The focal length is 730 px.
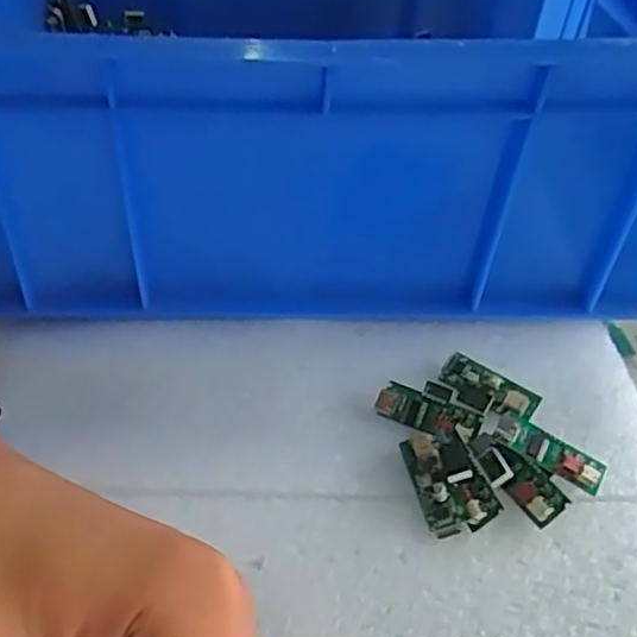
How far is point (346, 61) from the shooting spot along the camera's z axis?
0.24 m

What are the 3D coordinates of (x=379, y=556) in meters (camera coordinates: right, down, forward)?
(0.020, 0.079, 0.239)

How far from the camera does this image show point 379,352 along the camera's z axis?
12.27 inches

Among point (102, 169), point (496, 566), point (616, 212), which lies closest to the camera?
point (496, 566)

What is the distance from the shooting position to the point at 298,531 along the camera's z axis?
0.24 metres

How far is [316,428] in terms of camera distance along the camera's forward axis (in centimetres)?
27.9

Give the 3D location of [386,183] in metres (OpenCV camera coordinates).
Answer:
(0.026, -0.052, 0.297)

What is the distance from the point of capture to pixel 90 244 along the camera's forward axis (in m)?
0.30

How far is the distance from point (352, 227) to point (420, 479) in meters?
0.12

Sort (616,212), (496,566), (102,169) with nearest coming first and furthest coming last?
(496,566), (102,169), (616,212)

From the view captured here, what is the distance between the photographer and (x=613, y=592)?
237 mm

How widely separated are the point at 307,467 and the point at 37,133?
155mm

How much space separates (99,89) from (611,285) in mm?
231

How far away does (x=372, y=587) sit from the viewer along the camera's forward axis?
0.757 ft

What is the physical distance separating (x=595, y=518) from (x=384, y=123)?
0.513ft

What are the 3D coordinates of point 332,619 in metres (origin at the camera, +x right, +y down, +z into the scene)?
(0.004, 0.093, 0.221)

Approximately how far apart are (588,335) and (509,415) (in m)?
0.07

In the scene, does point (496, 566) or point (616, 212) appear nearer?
point (496, 566)

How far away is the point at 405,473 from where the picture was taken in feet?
0.86

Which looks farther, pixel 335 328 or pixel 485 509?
pixel 335 328

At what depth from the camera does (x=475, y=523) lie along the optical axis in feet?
0.81

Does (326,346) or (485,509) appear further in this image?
(326,346)

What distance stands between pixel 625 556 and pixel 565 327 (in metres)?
0.11
